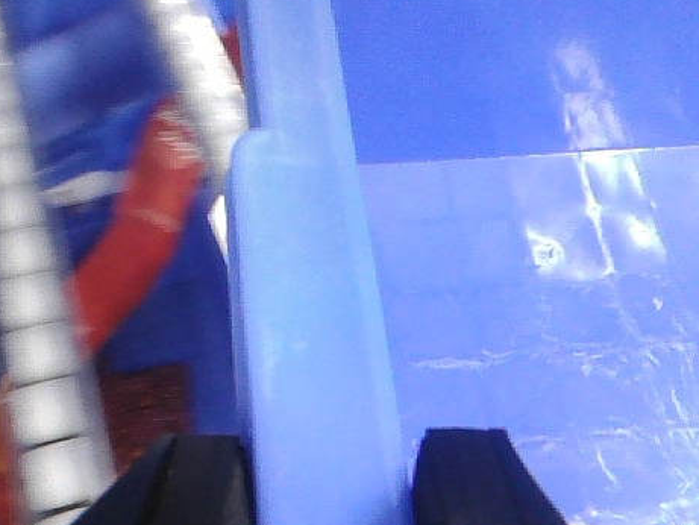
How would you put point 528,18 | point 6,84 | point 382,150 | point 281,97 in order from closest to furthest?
point 281,97, point 528,18, point 382,150, point 6,84

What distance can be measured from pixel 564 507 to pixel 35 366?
0.939ft

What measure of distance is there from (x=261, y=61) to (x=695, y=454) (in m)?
0.237

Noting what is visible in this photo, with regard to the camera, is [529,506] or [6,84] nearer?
[529,506]

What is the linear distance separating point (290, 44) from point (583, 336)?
0.208 metres

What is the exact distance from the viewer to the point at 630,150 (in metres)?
0.345

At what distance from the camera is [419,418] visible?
28.5cm

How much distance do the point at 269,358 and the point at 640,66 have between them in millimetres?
248

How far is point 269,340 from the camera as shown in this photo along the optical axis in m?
0.111

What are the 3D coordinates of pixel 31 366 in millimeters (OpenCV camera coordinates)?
(-177, 58, 409)

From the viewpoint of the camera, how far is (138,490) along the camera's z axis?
0.294ft

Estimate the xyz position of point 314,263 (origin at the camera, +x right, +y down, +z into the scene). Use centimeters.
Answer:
(-0.6, 0.0, 11.7)

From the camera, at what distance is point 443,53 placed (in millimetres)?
272

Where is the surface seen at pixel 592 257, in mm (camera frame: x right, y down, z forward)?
(101, -2, 321)

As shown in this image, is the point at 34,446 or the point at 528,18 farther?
the point at 34,446

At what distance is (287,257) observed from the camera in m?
0.117

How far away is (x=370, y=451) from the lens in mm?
102

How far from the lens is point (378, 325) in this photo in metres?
0.115

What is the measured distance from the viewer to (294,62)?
138 millimetres

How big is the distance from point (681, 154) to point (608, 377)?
0.117 metres

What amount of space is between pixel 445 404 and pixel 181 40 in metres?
0.358

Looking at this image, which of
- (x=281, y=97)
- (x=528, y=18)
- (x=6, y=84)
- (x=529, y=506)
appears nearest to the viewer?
(x=529, y=506)

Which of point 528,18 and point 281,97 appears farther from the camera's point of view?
point 528,18
